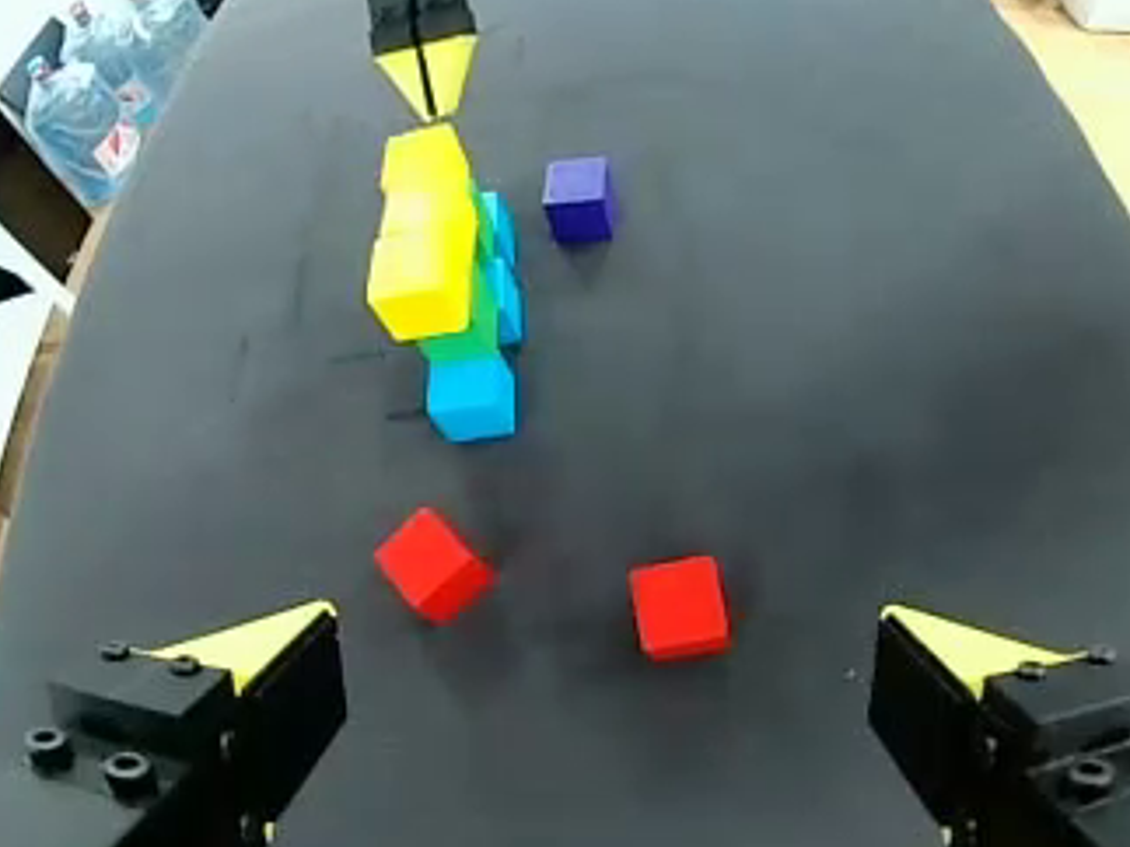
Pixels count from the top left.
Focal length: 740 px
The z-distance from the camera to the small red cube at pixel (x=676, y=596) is 24.5 cm.
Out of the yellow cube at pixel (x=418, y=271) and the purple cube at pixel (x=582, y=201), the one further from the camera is the purple cube.
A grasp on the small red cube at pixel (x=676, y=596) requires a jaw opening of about 2.9 cm.
